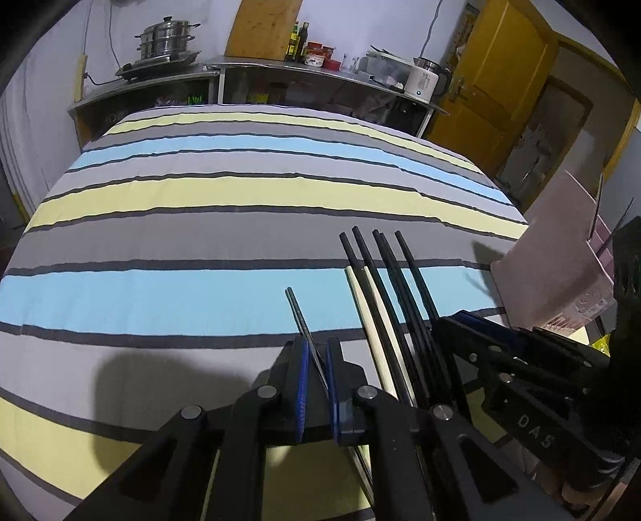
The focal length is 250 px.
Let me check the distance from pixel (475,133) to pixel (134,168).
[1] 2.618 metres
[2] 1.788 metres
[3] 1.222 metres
[2] 1.788 metres
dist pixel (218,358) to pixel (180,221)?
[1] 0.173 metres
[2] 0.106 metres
[2] 0.106 metres
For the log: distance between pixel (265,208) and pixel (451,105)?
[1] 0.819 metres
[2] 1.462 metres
[2] 1.462 metres
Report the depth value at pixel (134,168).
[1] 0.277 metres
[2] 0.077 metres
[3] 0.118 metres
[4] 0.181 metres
[4] 0.181 metres
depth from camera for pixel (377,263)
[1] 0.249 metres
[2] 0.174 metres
[2] 0.174 metres
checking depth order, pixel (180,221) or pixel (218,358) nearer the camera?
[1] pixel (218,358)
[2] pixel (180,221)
[1] pixel (218,358)
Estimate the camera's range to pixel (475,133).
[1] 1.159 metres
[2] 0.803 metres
[1] 1.159 metres
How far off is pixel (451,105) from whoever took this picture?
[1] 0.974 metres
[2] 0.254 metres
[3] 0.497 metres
[1] 0.974 metres
